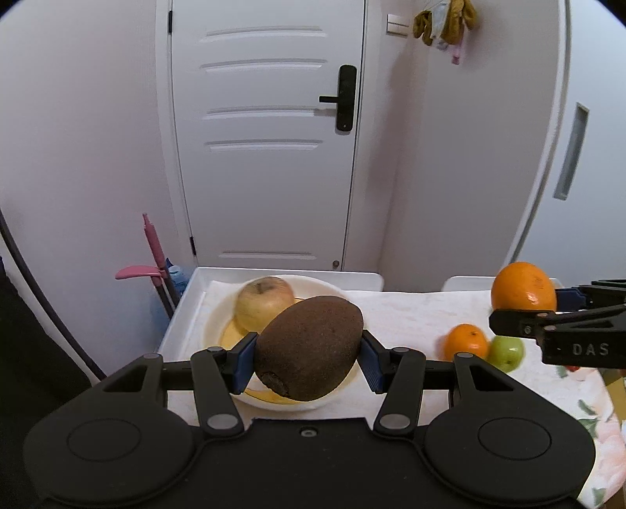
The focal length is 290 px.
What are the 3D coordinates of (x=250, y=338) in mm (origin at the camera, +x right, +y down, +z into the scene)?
(-27, 31, 135)

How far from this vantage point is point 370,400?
29.2cm

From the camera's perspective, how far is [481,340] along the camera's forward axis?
0.997 feet

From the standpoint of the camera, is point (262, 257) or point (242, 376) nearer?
point (242, 376)

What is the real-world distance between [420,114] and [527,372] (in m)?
0.884

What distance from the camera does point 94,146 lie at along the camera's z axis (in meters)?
0.626

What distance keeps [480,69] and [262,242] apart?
3.824 feet

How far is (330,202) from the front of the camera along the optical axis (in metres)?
1.261

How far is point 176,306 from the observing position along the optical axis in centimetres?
58.9

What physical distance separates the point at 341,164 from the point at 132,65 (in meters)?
0.924

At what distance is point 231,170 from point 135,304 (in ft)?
2.210

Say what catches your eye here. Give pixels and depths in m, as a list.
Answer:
- white door (266, 157): 1.132 m
- green fruit (507, 352): 0.292 m
- white bowl (213, 325): 0.334 m
- yellowish apple (264, 304): 0.313 m
- brown kiwi (309, 349): 0.124 m

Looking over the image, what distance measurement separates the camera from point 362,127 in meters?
1.049

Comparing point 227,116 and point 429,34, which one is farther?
point 227,116

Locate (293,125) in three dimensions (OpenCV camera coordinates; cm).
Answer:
(-6.0, -57.9, 105.4)

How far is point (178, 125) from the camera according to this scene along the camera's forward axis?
102.3 centimetres

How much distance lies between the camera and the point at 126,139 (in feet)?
2.574
